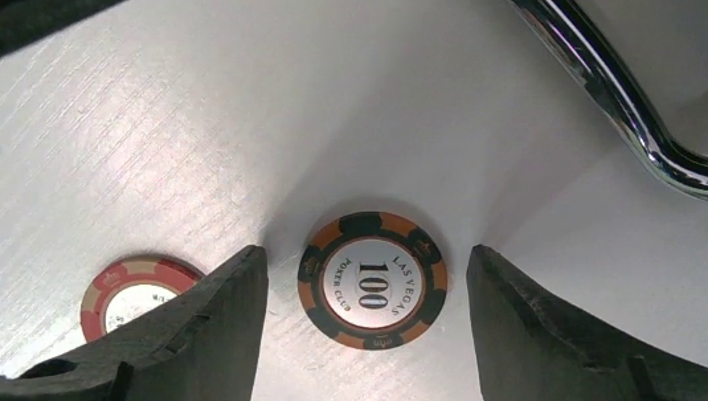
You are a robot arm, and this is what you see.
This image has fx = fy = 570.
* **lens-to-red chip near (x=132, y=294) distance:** 15.8cm
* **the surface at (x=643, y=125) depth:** 12.8cm
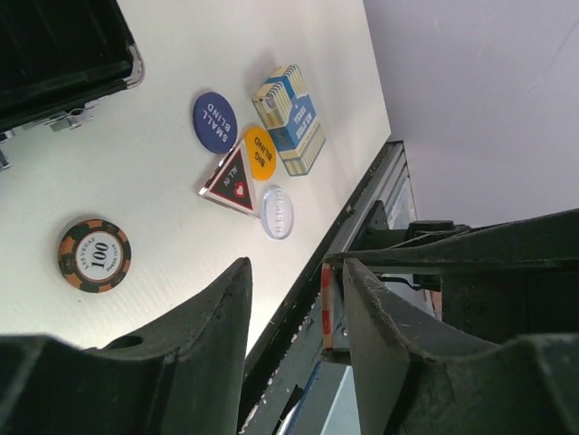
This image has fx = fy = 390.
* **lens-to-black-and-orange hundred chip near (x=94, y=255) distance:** 21.8cm
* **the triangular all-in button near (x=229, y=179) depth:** 32.1cm
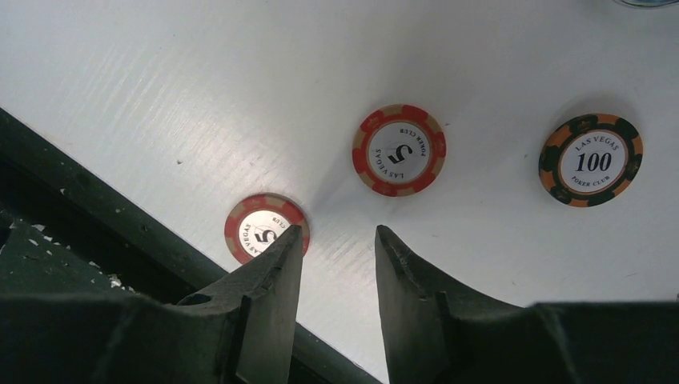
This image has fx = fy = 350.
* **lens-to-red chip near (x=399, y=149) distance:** 14.8cm
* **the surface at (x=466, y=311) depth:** 6.2cm
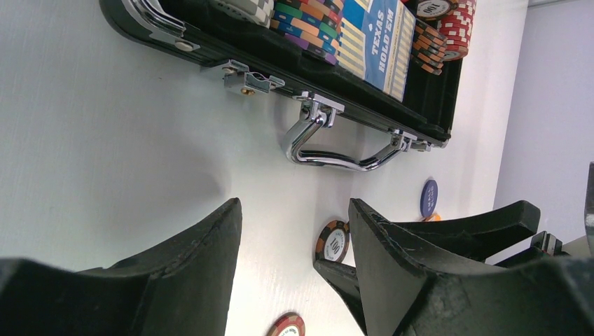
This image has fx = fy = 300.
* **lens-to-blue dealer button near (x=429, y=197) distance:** 37.4cm
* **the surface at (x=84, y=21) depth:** 10.4cm
